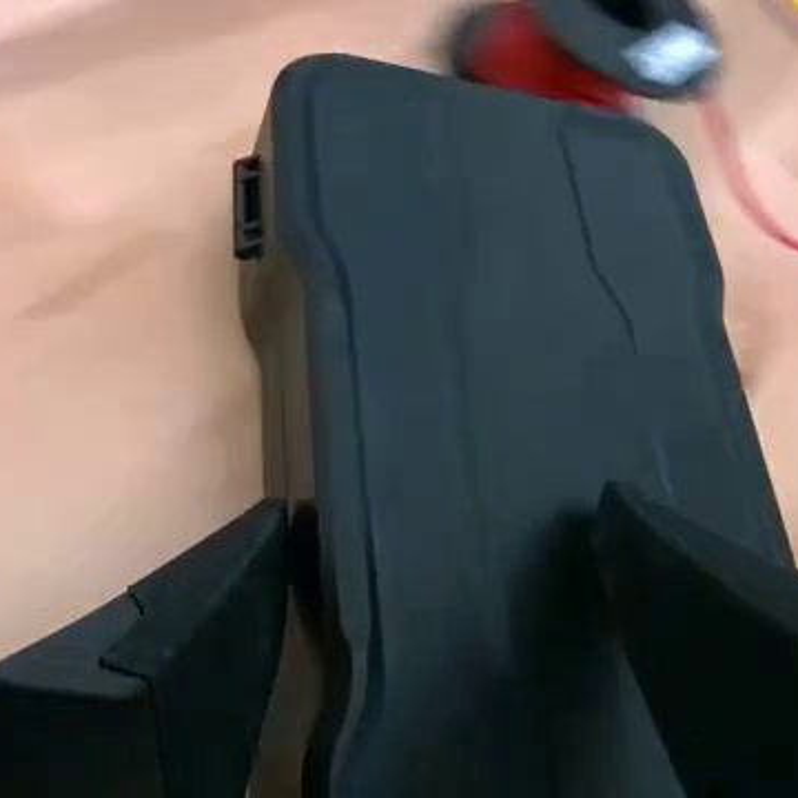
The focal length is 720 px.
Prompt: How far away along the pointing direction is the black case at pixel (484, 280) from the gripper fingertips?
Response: Around 1.7 cm.

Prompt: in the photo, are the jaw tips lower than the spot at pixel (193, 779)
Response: No.

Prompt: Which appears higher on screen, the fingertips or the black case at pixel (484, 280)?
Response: The black case at pixel (484, 280).

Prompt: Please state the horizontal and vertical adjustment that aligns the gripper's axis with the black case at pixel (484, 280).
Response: 0.7 cm right / 3.5 cm up.

